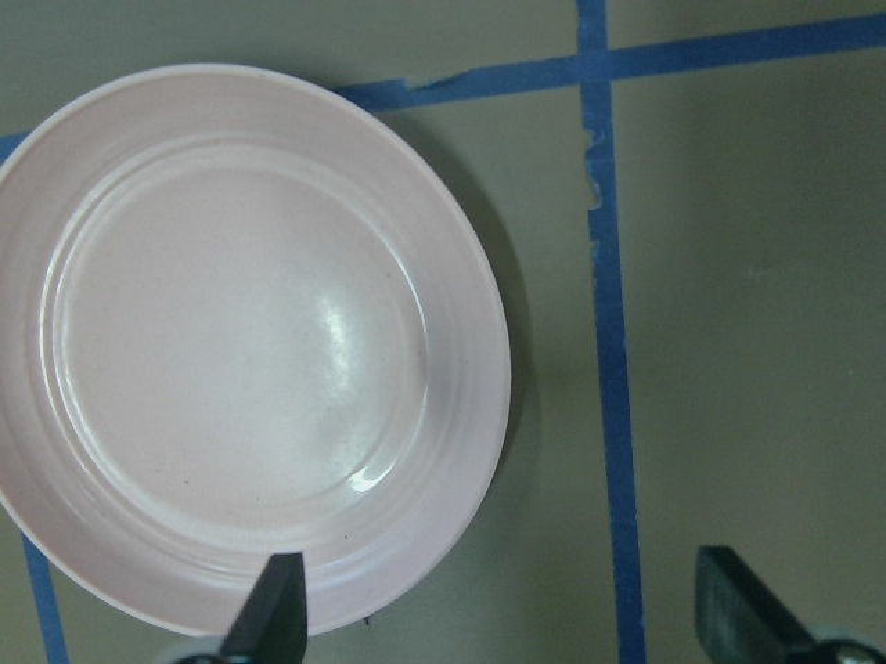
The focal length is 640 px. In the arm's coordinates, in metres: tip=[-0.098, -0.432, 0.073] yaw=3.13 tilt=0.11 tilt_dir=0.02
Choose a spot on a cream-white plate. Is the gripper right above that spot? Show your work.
Cream-white plate: pixel (254, 335)
Going straight down, the gripper lands at: (505, 463)
Error right in the image ≈ -0.093 m
Error up in the image ≈ 0.049 m
Image right, in the arm's axes = (cos(yaw), sin(yaw)) = (cos(3.13), sin(3.13)) = (-1.000, 0.012)
Image up, in the arm's axes = (-sin(yaw), cos(yaw)) = (-0.012, -1.000)
Move = error right * image right + error up * image up = -0.093 * (-1.000, 0.012) + 0.049 * (-0.012, -1.000) = (0.092, -0.050) m
Target = tip + move = (-0.098, -0.432) + (0.092, -0.050) = (-0.006, -0.482) m
Length of the move = sqrt(0.092^2 + (-0.050)^2) = 0.105 m
Lined up (within 0.02 m)? 0.105 >= 0.02, so no
